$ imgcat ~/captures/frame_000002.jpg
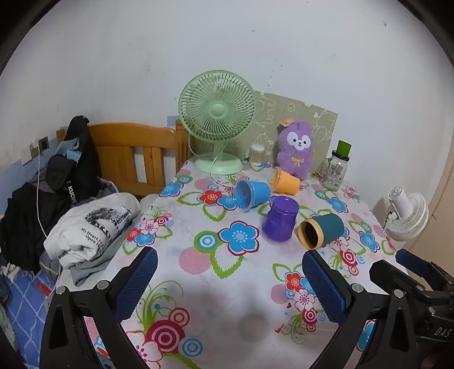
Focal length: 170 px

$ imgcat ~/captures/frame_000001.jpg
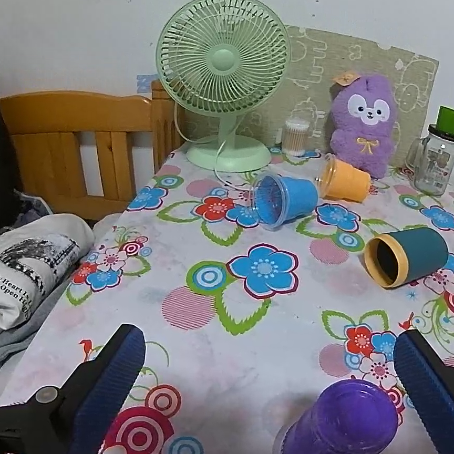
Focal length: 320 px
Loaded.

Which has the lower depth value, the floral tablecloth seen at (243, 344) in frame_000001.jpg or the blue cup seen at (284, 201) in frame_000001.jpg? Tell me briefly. The floral tablecloth is closest.
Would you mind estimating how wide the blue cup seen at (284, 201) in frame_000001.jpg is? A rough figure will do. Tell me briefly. That'd be about 4 inches.
